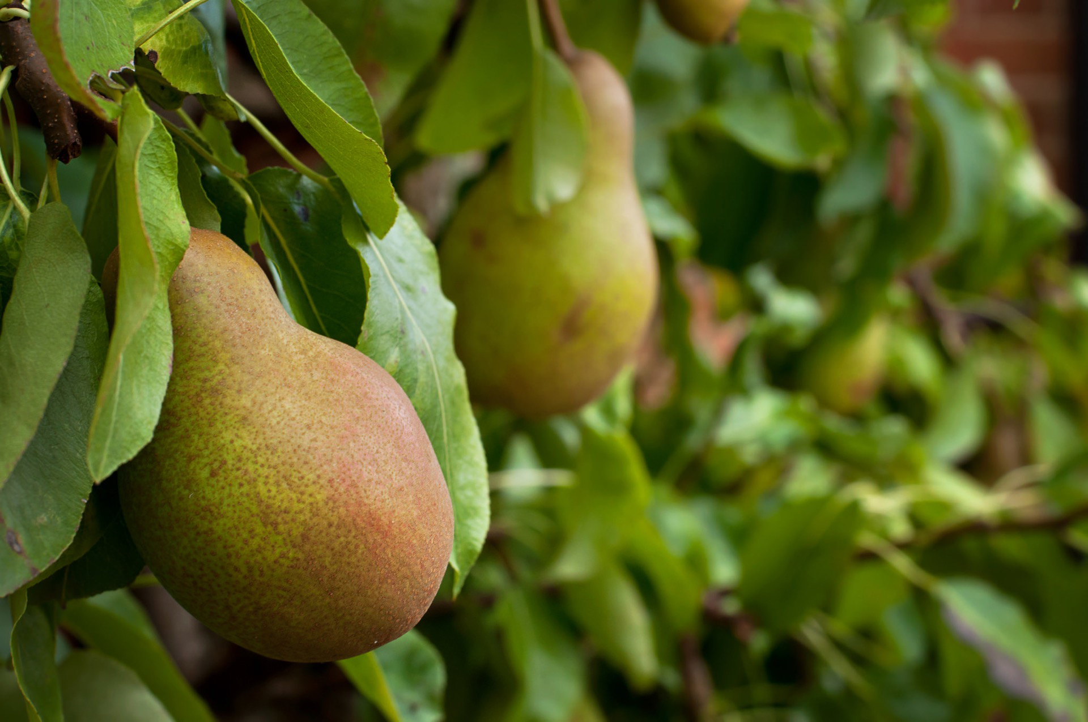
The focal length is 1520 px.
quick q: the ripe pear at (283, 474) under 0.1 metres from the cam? No
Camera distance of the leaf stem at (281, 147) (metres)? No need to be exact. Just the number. 0.37
